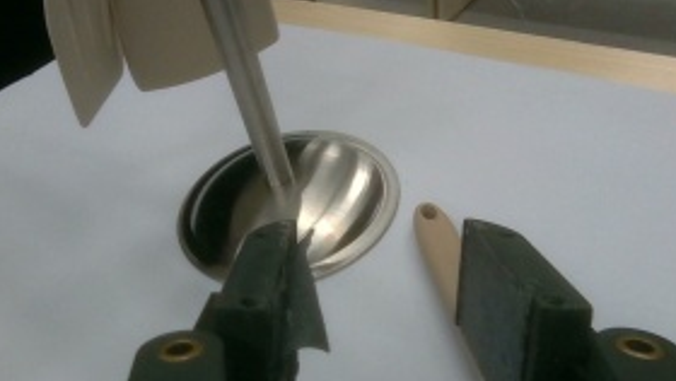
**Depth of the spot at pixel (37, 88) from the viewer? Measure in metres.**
~0.545 m

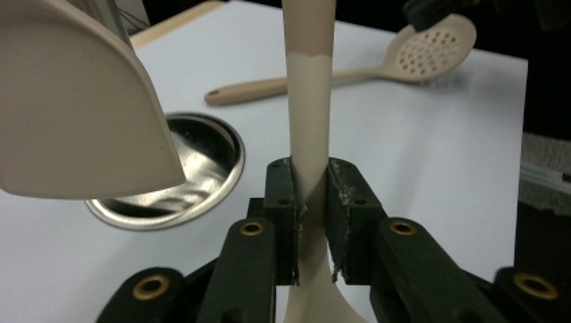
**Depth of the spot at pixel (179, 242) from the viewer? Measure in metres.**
~0.223 m

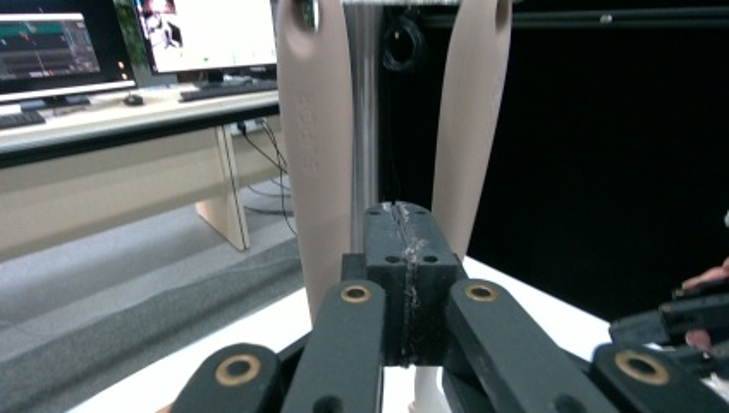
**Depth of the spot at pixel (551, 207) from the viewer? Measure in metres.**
~1.170 m

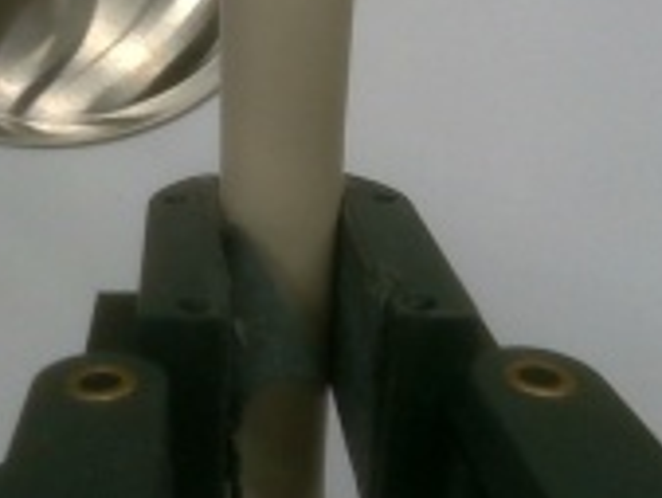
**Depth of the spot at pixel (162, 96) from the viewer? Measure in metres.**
~0.285 m

